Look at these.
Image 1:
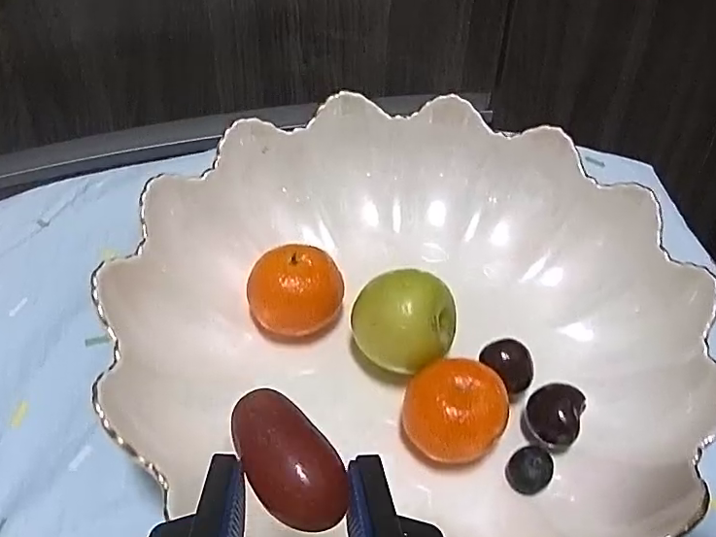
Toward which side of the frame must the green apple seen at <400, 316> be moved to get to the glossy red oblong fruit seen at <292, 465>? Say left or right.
Left.
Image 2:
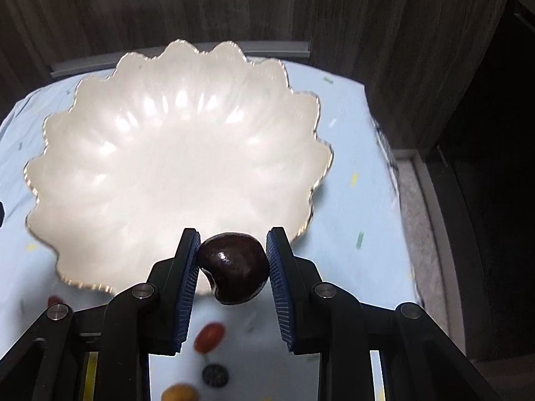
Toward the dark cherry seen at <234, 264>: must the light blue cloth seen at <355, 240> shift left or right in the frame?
Left.
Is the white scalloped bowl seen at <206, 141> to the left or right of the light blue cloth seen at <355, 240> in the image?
Left.
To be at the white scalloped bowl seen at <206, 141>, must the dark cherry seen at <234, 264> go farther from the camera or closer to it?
Farther.
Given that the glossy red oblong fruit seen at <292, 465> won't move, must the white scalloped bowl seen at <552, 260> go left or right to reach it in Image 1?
Left.
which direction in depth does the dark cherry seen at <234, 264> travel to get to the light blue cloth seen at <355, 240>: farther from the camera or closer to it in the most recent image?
Farther.
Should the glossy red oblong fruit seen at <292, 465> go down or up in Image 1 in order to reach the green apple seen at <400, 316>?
Up.
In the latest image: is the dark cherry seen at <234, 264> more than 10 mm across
Yes.
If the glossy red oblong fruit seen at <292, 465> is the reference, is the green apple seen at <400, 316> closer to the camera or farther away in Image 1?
Farther.
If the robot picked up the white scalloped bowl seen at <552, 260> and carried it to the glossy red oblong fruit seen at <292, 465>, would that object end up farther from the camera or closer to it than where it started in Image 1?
Closer.
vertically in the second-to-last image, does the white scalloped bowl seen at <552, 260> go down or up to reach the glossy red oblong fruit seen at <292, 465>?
Down.
